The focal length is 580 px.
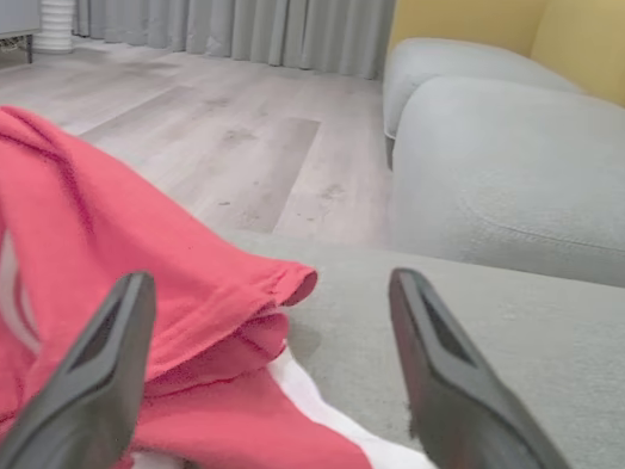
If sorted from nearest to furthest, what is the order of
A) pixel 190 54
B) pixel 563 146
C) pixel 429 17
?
pixel 563 146 < pixel 429 17 < pixel 190 54

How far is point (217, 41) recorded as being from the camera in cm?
355.6

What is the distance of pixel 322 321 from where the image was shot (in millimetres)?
336

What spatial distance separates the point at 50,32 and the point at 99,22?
2.402ft

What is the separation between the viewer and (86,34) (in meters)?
3.584

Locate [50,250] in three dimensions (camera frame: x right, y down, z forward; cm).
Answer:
(-9.9, 0.6, 21.4)

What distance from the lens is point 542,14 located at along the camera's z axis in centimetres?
257.8

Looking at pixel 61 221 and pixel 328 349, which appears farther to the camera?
pixel 328 349

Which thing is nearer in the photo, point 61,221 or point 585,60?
point 61,221

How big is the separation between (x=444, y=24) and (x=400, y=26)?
0.226 metres

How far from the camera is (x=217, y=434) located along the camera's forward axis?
190mm

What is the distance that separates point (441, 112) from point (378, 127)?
1.256 metres

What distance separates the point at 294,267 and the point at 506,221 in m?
0.428

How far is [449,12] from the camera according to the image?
2.746m

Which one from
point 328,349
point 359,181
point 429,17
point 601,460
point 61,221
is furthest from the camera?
point 429,17

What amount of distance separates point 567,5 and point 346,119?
0.926 metres

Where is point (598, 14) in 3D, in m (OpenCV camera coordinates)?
(0.913, -0.704, 1.930)

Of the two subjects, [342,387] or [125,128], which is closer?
[342,387]

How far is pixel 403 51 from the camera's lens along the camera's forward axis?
7.567ft

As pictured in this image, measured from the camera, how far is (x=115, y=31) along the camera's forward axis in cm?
356.6

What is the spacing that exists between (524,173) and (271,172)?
3.389 ft

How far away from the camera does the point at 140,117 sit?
81.08 inches

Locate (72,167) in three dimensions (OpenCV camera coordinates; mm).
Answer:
(-106, -29, 249)
